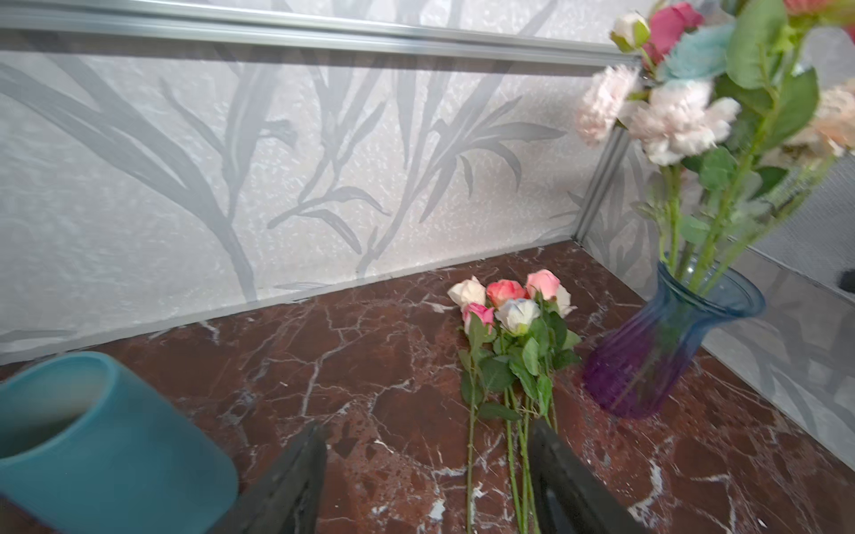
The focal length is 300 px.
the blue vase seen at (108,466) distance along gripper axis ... 0.062 metres
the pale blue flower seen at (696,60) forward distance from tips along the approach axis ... 0.240 metres
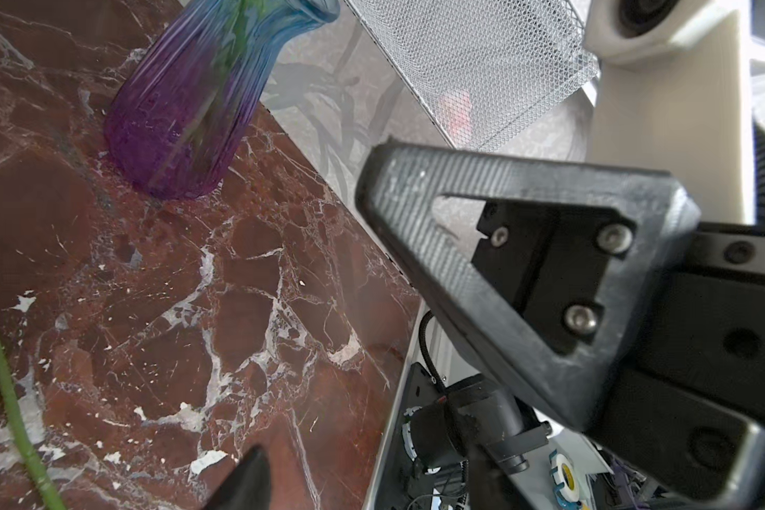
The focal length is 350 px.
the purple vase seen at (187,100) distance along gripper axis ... 0.248 metres
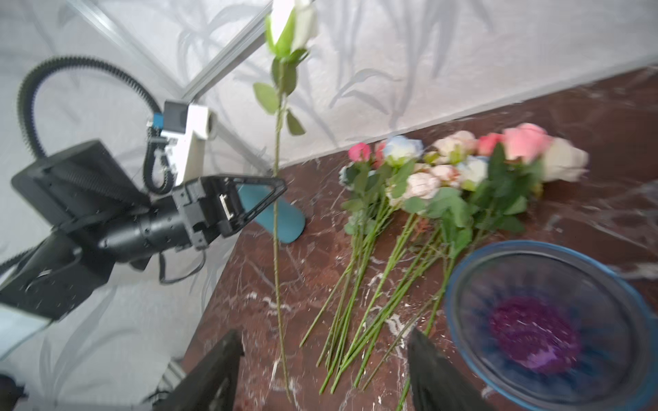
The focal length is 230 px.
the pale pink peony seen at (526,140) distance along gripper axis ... 0.272 metres
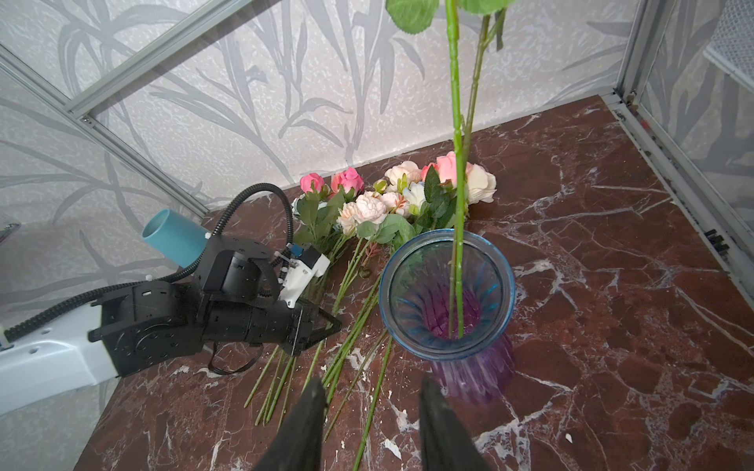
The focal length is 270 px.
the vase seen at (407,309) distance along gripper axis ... 0.114 metres
